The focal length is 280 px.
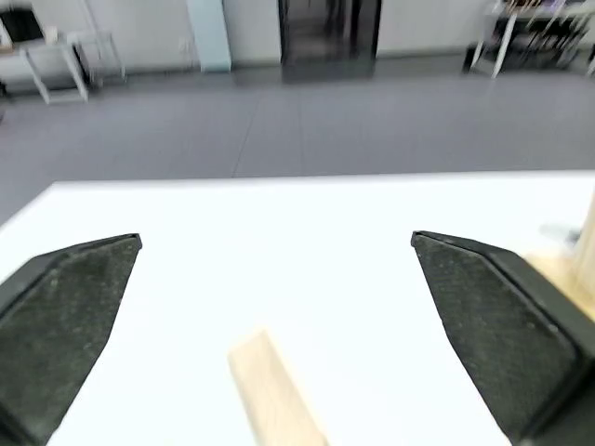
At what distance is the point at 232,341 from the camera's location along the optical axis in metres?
0.256

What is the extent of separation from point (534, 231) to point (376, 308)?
242 mm

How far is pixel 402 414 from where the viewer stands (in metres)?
0.198

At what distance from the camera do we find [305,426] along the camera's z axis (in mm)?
197

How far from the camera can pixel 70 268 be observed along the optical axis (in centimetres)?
6.8

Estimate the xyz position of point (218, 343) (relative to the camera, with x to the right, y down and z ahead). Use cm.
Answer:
(-6.9, 9.8, 25.5)

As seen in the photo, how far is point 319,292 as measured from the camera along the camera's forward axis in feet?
0.977

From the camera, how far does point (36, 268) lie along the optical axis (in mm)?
63

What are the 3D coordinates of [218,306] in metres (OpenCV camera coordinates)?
(-0.079, 0.074, 0.290)

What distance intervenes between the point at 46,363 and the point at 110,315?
2.3 centimetres

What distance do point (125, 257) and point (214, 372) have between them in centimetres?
18.0

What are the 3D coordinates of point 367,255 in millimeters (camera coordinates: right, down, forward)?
(87, 24, 340)

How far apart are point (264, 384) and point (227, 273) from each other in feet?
0.458

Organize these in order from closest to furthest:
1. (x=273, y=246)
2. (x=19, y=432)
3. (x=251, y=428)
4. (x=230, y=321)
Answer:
(x=19, y=432) < (x=251, y=428) < (x=230, y=321) < (x=273, y=246)

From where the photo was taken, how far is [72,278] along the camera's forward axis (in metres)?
0.068

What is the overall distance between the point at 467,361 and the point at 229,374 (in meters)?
0.204

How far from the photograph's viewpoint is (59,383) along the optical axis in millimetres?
65

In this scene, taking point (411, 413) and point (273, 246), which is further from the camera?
point (273, 246)

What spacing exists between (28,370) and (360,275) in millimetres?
287

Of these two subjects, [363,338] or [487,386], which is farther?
[363,338]

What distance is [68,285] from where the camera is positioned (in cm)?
6.7

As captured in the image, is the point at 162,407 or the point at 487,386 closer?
the point at 487,386

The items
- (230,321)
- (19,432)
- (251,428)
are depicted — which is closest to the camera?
(19,432)
